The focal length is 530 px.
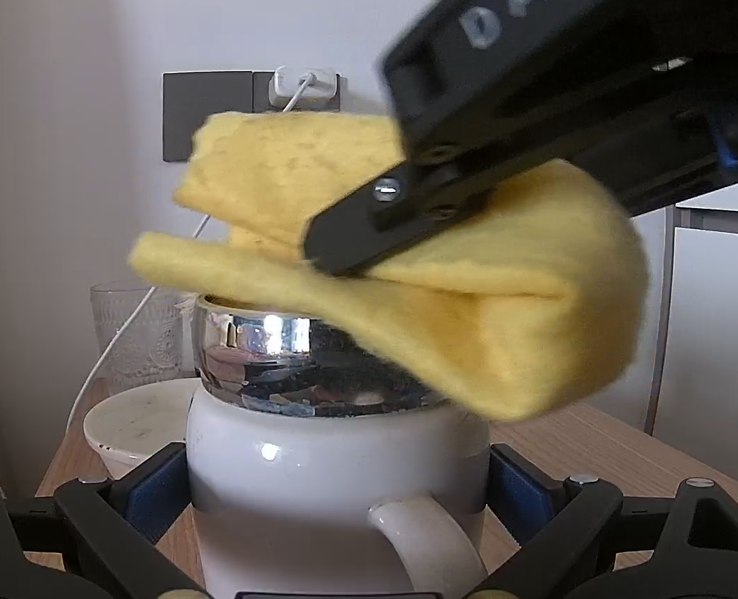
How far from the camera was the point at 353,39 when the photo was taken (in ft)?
1.53

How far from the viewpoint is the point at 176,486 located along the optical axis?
0.11 metres

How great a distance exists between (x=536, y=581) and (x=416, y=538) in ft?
0.10

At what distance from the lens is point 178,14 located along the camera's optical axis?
42.1 cm

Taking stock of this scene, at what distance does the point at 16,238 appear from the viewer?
41.0 cm

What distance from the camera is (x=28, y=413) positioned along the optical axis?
43.2 cm

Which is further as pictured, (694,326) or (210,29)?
(694,326)

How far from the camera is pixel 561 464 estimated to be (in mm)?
286

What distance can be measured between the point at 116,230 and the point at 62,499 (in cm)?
40.9

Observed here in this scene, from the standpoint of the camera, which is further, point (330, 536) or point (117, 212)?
point (117, 212)

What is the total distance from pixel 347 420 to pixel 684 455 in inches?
11.07

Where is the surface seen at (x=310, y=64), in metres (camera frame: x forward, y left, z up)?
(0.459, 0.052, 0.222)

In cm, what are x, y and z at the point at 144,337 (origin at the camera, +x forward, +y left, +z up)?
(37.2, 16.9, -2.7)

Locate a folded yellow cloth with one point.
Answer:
(451, 304)

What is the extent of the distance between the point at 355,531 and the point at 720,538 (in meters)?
0.07

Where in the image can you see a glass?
(132, 337)

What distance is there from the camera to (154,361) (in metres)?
0.38

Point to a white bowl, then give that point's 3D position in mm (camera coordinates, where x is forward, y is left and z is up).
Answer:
[133, 424], at (310, 152, -80)

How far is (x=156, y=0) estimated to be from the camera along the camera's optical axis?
0.41m

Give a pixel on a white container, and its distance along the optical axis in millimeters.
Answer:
(331, 487), 99 millimeters

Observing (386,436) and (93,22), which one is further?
(93,22)
